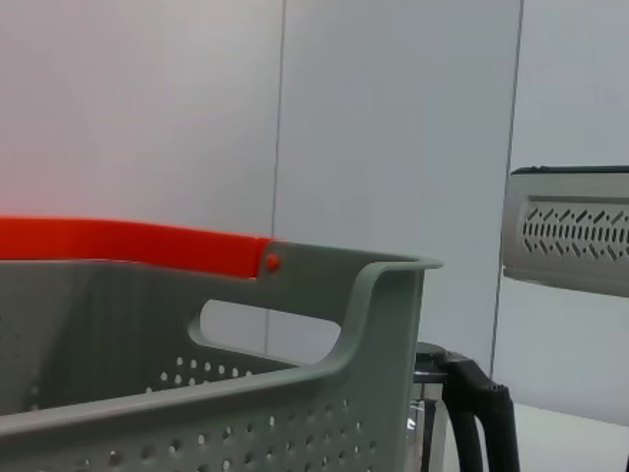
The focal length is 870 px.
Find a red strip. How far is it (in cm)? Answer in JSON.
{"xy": [16, 238], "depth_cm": 47.4}
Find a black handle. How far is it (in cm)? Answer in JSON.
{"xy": [473, 398], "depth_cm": 52.9}
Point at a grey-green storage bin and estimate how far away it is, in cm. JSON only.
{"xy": [172, 469], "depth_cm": 26.2}
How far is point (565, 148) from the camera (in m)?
0.941
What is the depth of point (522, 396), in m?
0.983
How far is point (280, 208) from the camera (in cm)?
66.4
